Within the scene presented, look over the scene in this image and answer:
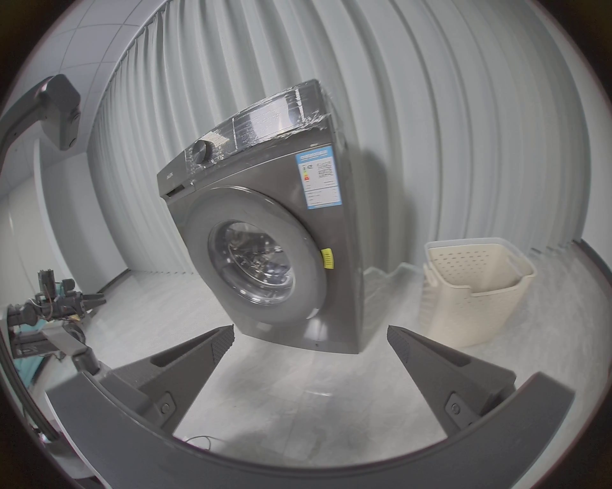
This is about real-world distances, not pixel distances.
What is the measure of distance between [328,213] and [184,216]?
0.474m

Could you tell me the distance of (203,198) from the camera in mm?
405

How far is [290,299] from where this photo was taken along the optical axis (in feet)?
1.634

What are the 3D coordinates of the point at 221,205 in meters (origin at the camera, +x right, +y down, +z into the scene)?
(-0.223, -0.101, 0.402)

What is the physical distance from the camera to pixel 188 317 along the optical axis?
1001 mm

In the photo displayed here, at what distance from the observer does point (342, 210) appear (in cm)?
31.8

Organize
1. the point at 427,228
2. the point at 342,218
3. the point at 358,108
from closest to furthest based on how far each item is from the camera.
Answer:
the point at 342,218
the point at 358,108
the point at 427,228

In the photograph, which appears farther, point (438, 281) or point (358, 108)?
point (358, 108)

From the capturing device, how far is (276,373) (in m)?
0.576

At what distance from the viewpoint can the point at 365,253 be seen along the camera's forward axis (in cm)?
97.0

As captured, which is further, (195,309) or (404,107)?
(195,309)

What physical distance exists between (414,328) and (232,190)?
0.848 m

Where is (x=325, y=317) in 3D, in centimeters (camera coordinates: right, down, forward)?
(6.2, 23.3, 49.4)

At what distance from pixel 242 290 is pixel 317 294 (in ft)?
0.972

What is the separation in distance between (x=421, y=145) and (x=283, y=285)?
2.891 ft

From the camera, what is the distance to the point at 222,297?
611mm

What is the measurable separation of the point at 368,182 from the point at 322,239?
0.581 m

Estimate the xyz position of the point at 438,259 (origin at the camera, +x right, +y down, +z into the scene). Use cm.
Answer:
(52.6, 6.4, 55.1)

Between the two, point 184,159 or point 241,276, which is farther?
point 241,276

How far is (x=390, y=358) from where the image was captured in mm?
520

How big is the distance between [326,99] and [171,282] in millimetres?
2200

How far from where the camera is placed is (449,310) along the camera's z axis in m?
0.383

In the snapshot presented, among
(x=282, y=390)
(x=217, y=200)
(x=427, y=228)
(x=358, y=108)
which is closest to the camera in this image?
(x=217, y=200)
